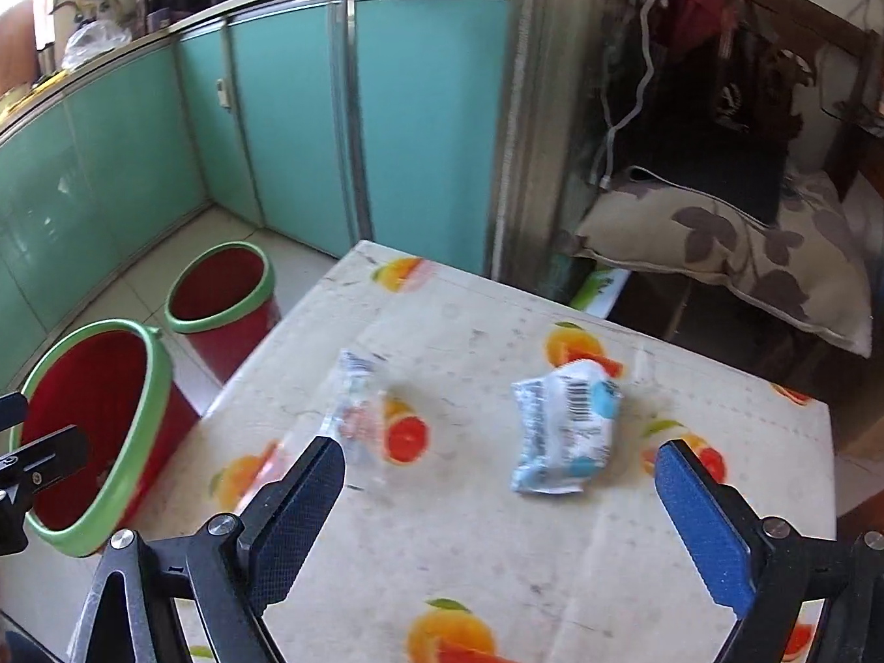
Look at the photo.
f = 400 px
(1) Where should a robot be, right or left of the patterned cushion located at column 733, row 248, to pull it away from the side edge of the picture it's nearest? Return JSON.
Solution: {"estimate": "left"}
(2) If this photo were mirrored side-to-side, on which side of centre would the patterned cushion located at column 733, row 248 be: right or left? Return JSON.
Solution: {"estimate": "left"}
